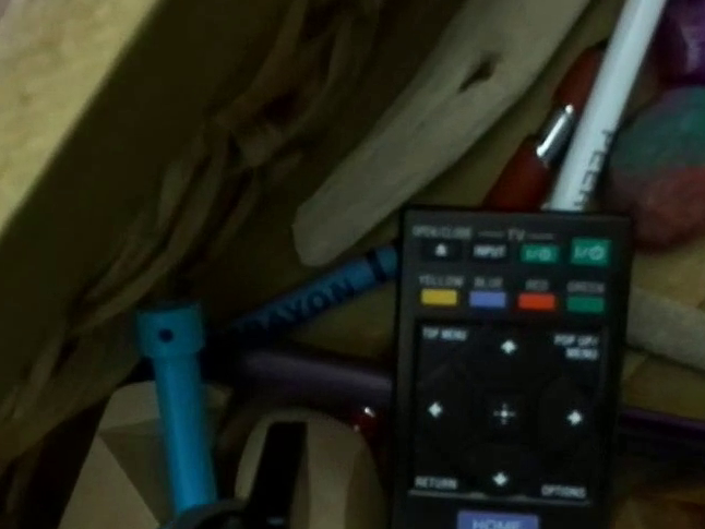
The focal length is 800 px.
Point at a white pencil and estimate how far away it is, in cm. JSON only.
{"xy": [635, 47], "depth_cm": 17.0}
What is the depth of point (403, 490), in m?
0.17
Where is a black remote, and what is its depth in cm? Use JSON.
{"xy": [514, 276], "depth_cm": 16.1}
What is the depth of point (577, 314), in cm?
16.1
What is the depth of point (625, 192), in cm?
17.9
